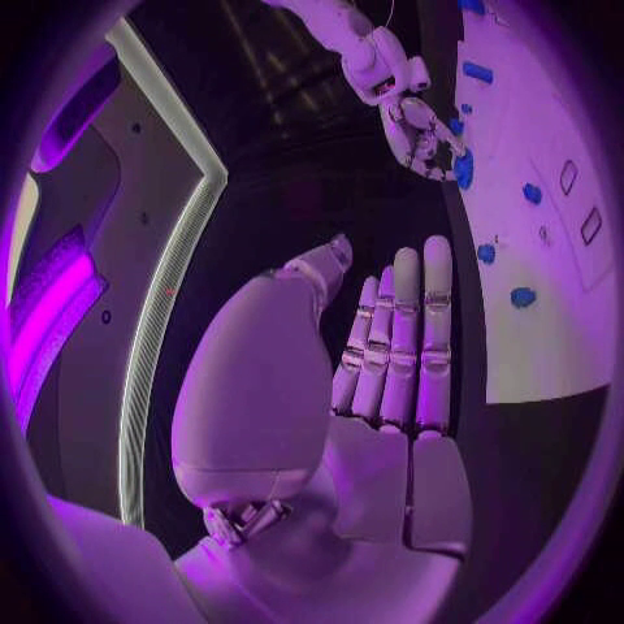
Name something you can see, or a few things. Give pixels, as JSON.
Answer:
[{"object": "gear", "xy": [463, 168]}]

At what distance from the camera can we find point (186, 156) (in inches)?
48.71
